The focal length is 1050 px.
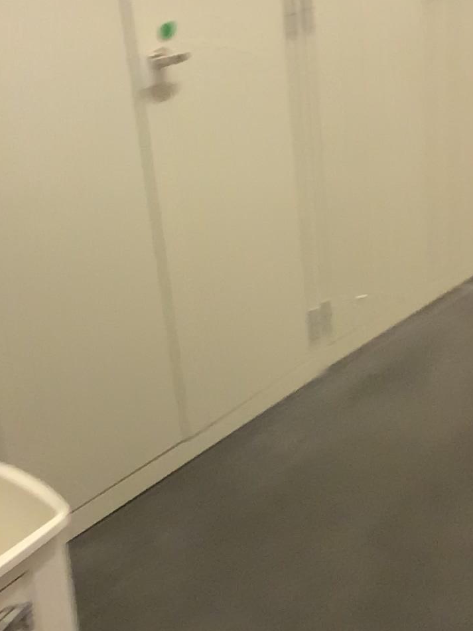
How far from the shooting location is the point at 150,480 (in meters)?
2.41

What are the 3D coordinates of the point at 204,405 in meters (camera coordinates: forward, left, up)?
(2.50, 0.07, -0.21)

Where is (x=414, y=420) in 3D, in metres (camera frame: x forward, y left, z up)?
(2.56, -0.42, -0.25)

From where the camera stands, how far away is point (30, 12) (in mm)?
1868

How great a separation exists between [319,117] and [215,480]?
90cm

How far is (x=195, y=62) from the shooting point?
7.20ft

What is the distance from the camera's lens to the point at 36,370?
2.11m

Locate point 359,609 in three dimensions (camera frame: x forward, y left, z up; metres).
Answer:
(2.01, -0.23, -0.54)

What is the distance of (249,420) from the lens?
261cm

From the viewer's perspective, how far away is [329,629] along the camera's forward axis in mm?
1969

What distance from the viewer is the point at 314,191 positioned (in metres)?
2.61

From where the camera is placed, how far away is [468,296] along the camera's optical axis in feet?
10.2

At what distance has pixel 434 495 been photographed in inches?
90.2
